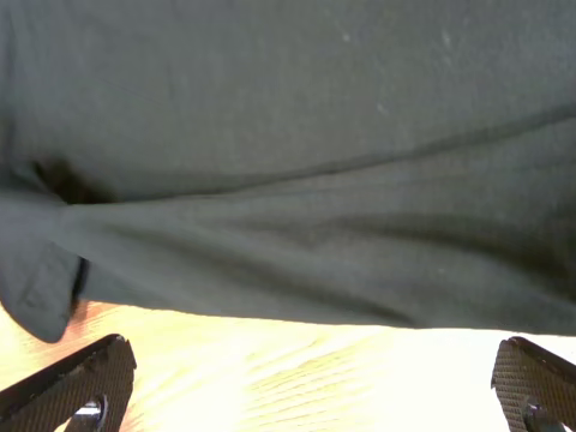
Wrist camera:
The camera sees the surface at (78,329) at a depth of 0.49 meters.
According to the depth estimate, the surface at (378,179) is 0.24 meters from the camera.
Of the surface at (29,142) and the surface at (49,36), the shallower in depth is the surface at (49,36).
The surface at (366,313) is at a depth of 0.27 meters.
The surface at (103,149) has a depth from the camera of 0.37 meters.
